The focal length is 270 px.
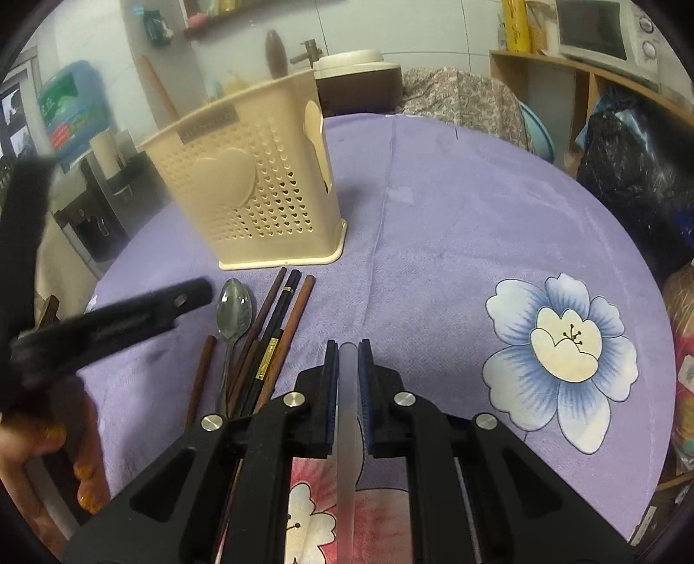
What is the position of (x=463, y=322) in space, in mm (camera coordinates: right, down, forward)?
(78, 28, 167)

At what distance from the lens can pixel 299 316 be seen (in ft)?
0.643

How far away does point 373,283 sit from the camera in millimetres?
205

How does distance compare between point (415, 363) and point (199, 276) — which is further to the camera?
point (199, 276)

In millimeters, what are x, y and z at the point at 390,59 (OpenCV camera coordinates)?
(176, -910, 806)

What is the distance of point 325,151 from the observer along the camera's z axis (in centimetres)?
19.8

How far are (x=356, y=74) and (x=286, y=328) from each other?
632 millimetres

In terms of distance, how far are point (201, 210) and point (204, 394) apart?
15.2cm

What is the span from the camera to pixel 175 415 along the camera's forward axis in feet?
0.504

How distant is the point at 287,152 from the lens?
15.5cm

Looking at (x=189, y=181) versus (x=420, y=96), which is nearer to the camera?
(x=189, y=181)

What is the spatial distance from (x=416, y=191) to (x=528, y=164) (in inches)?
7.55

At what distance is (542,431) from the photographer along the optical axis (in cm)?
10.5

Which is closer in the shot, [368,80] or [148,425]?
[148,425]

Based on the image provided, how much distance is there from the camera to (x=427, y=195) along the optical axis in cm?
27.2

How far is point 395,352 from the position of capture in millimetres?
164

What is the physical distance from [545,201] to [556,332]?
171mm
